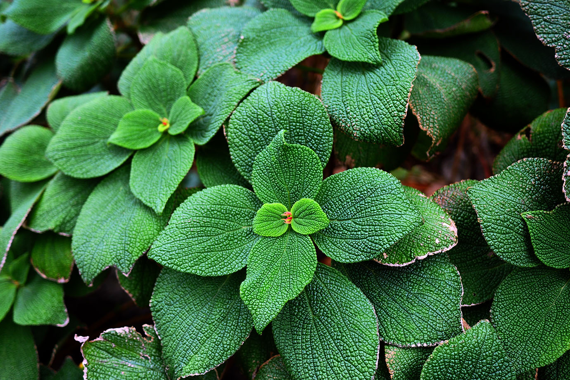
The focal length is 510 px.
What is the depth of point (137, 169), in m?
0.344
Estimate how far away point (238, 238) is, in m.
0.302
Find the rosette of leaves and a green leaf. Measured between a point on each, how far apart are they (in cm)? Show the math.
Rosette of leaves: pixel (285, 226), depth ≈ 30.0 cm
Green leaf: pixel (412, 299), depth ≈ 29.9 cm
Offset across the image ≈ 8.7 cm
Depth offset = 30.0 − 29.9 = 0.1 cm
Total distance = √(offset across the image² + depth offset²) = √(8.7² + 0.1²) = 8.7 cm
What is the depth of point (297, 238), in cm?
29.7
